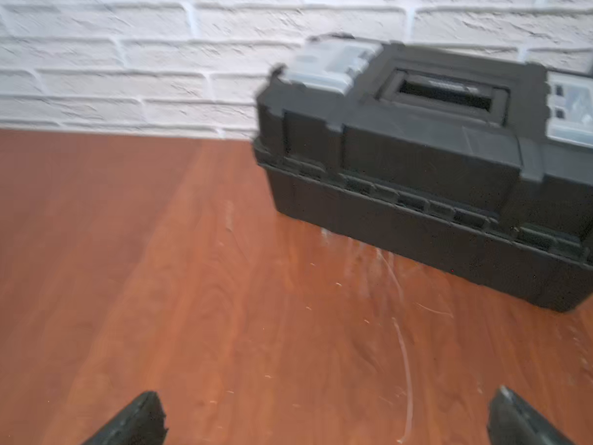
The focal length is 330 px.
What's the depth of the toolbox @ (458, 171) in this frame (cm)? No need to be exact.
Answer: Depth: 29cm.
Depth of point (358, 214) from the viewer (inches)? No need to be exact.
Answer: It's about 15in away.
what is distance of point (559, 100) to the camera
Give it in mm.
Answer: I'd estimate 310mm.
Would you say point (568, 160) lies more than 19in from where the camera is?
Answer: no
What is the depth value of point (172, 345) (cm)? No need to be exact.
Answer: 38cm.
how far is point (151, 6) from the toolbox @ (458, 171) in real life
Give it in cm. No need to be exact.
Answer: It comes to 48cm.
